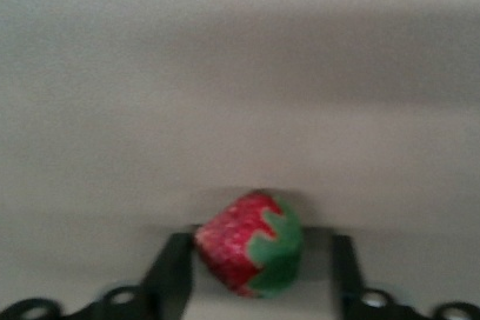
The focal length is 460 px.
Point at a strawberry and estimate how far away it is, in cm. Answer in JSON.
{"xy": [250, 244], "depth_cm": 13.7}
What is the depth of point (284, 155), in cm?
14.7
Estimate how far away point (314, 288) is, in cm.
16.1
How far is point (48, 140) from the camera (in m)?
0.149
